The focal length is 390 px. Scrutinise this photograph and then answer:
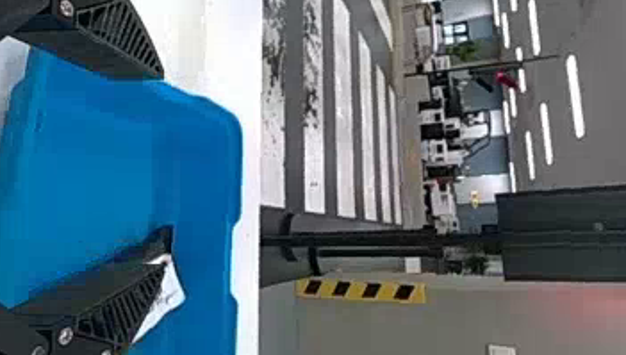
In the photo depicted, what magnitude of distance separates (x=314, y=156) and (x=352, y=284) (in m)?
1.03

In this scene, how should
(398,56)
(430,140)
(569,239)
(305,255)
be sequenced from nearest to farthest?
(569,239), (305,255), (398,56), (430,140)

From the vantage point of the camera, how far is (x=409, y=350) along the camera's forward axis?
2195 mm

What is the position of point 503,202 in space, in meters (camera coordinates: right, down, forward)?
(0.743, 0.097, 1.536)

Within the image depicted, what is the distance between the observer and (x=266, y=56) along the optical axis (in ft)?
7.62

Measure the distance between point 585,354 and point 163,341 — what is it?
7.249 feet

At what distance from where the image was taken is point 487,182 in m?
10.29

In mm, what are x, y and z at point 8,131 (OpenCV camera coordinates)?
(-204, -31, 249)

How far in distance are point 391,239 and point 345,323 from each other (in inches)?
39.13

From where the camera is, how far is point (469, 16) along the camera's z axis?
28.650 feet

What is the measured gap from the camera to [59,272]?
309 mm

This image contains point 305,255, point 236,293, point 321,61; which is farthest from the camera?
point 321,61

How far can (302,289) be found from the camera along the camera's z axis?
2.47m

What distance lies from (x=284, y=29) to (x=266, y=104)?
0.65 metres

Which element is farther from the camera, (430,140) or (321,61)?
(430,140)

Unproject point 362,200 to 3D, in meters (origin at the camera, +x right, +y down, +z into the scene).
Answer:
(0.528, 0.246, 4.176)

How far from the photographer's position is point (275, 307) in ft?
7.26

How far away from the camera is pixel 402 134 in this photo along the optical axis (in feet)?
22.76

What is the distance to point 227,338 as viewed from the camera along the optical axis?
40.5cm

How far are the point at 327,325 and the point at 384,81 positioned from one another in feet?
13.89

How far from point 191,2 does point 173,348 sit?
0.42 m

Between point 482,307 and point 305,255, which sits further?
point 305,255

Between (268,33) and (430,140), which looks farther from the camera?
(430,140)
